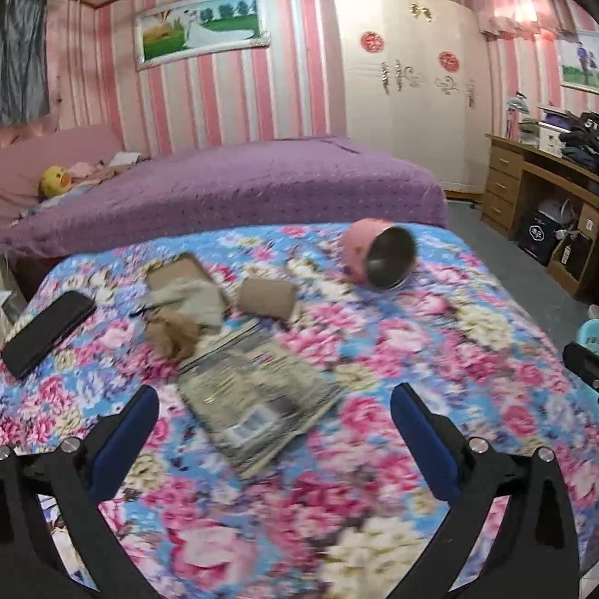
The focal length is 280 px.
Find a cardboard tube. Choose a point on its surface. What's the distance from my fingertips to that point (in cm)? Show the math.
Where the fingertips would meet: pixel (272, 376), depth ≈ 13.1 cm
Cardboard tube: pixel (268, 300), depth ≈ 28.0 cm
Ahead = object depth − fingertip depth = 28.0 − 13.1 = 14.9 cm
Right of the fingertips ≈ -0.4 cm
Down from the fingertips ≈ -3.7 cm
Total distance = √(ahead² + right² + down²) = √(14.9² + (-0.4)² + (-3.7)²) = 15.4 cm
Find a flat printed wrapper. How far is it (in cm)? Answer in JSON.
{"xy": [259, 392], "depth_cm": 20.7}
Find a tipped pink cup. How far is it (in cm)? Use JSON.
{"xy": [378, 261], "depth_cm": 33.3}
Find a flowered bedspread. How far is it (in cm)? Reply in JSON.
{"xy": [434, 350], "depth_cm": 22.9}
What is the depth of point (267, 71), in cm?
206.1
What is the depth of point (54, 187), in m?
1.297
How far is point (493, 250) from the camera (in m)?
1.394
